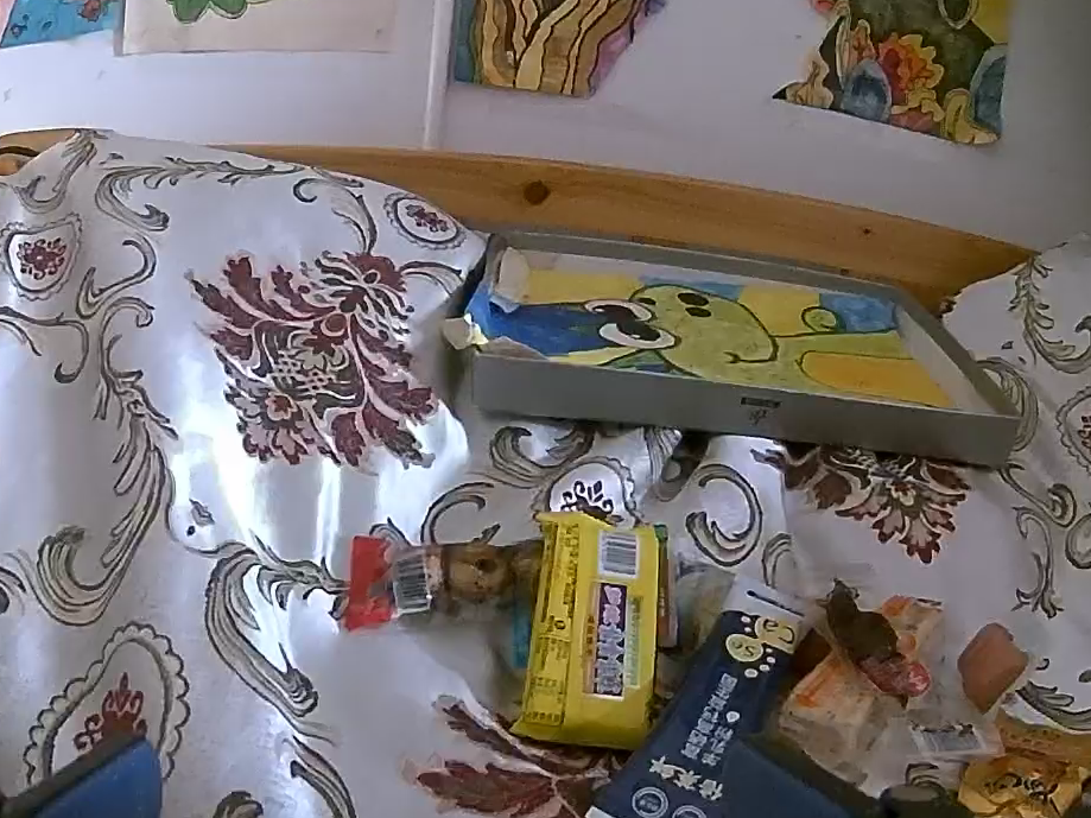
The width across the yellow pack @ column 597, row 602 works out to 5.1 centimeters.
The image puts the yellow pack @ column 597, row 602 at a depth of 35.7 centimeters.
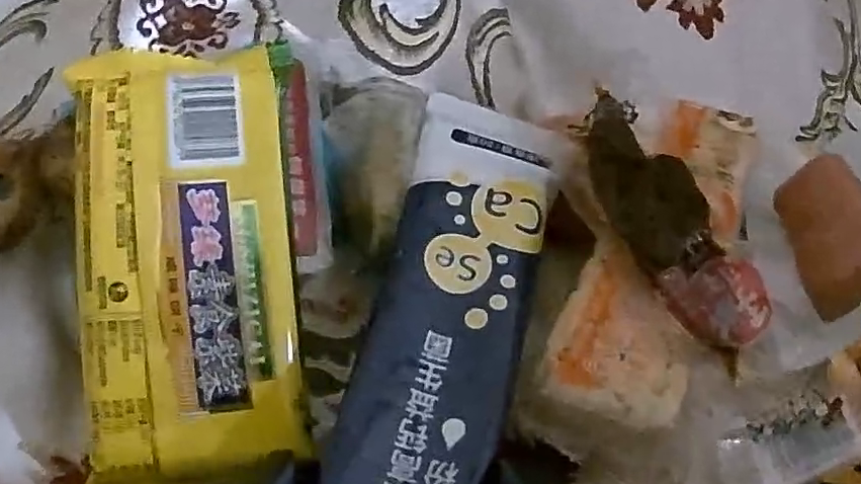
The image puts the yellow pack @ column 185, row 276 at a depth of 16.2 centimeters.
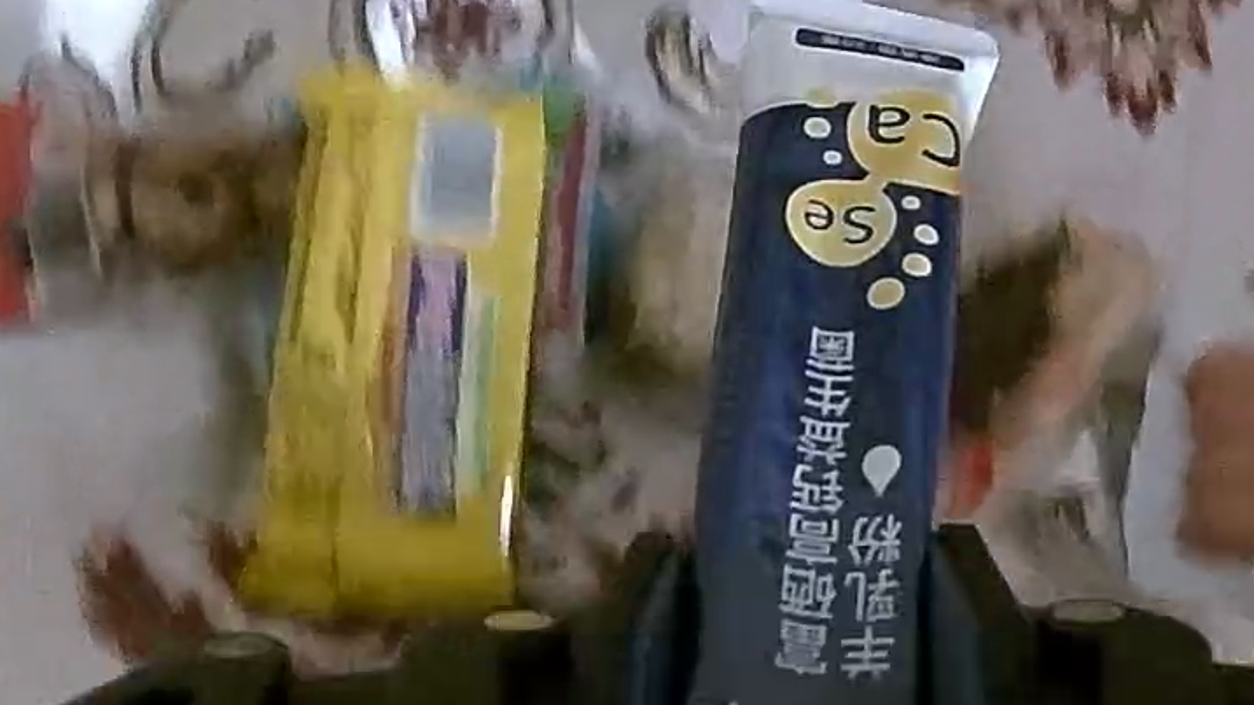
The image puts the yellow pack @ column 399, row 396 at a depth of 24.1 centimeters.
